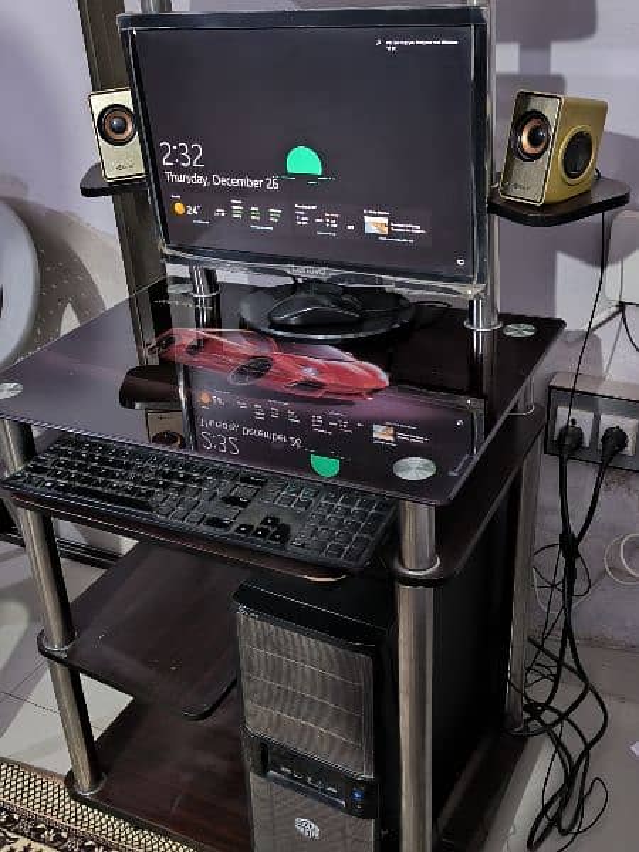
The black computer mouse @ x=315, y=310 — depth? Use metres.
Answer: 1.87
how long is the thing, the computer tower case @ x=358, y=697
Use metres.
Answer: 0.49
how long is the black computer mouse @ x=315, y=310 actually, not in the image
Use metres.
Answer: 0.11
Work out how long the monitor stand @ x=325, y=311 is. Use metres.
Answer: 0.22
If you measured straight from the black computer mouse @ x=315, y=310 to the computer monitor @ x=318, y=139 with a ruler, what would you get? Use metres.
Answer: 0.21
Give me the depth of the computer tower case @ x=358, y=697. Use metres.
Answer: 1.66
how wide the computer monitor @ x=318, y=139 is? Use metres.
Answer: 0.42
